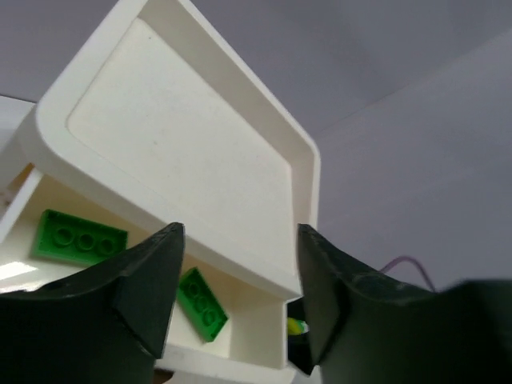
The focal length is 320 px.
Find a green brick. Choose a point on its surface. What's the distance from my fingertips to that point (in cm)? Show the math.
Where the fingertips would meet: at (238, 230), depth ≈ 14.9 cm
Green brick: at (202, 307), depth ≈ 29.6 cm
Forward = object depth − fingertip depth = 29.6 − 14.9 = 14.7 cm
Right of the fingertips ≈ -4.0 cm
Down from the fingertips ≈ 8.9 cm
Total distance = √(forward² + right² + down²) = √(14.7² + (-4.0)² + 8.9²) = 17.6 cm
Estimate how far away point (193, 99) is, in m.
0.291
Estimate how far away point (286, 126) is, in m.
0.368
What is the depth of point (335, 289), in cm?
7.7
